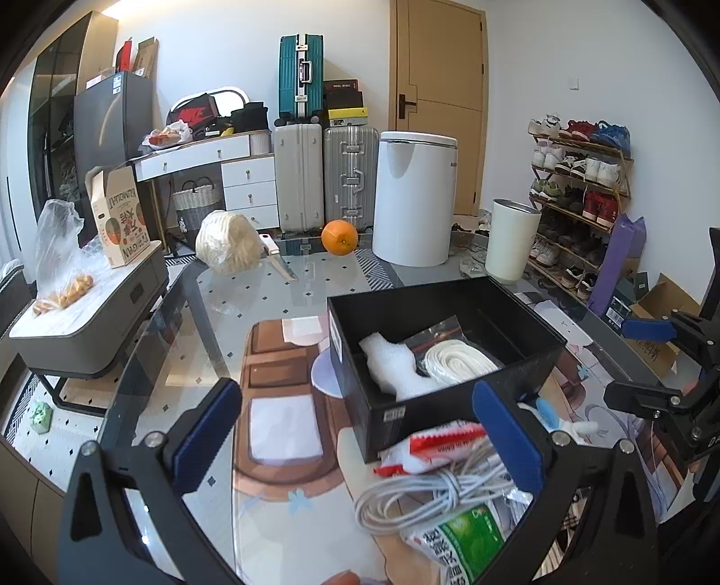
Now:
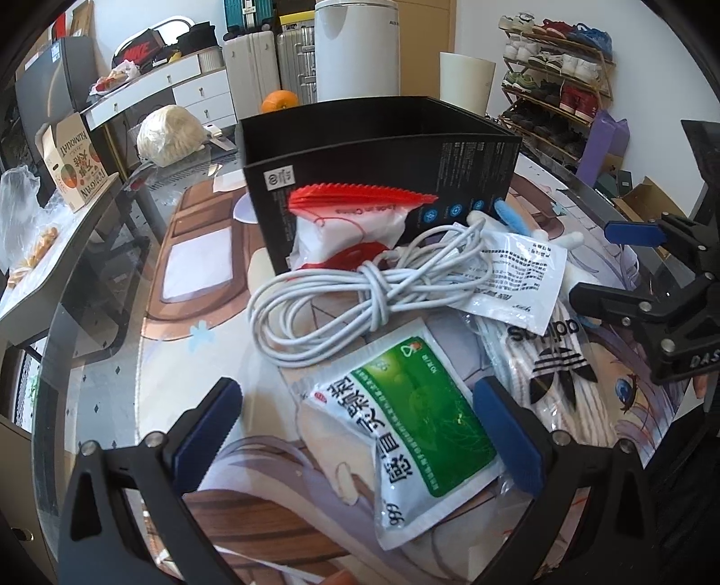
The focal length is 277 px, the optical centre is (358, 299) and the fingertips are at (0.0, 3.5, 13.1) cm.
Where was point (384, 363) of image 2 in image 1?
[460, 522]
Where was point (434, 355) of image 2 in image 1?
[492, 516]
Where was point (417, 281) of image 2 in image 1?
[480, 485]
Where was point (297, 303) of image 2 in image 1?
[394, 497]
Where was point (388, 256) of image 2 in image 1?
[459, 463]
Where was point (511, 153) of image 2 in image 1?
[558, 352]
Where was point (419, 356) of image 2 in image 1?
[482, 517]
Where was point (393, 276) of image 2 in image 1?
[463, 481]
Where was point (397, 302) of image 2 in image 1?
[465, 498]
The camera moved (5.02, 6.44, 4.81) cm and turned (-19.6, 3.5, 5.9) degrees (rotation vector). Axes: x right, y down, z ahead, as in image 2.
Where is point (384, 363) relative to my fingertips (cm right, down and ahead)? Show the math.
Match in image 1: (460, 522)
Lens distortion: too large to triangulate
Depth by eye ≈ 11.4 cm
Right of the camera = (x - centre x) · depth / focal length = (384 - 358) · 11.4 / 277 = 1.1 cm
Down from the camera = (y - centre y) · depth / focal length = (363 - 299) · 11.4 / 277 = 2.6 cm
Offset = (right, down, depth) - fingertips = (1.1, 2.6, 11.4) - (0.0, 3.5, 13.1) = (1.1, -0.9, -1.7) cm
Between the fingers? maybe
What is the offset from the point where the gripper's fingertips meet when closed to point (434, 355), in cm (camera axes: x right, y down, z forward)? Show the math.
Match in image 1: (492, 516)
Lens distortion: too large to triangulate
Depth by eye ≈ 12.0 cm
Right of the camera = (x - centre x) · depth / focal length = (434 - 358) · 12.0 / 277 = 3.3 cm
Down from the camera = (y - centre y) · depth / focal length = (355 - 299) · 12.0 / 277 = 2.4 cm
Offset = (right, down, depth) - fingertips = (3.3, 2.4, 12.0) - (0.0, 3.5, 13.1) = (3.3, -1.1, -1.1) cm
Between the fingers? maybe
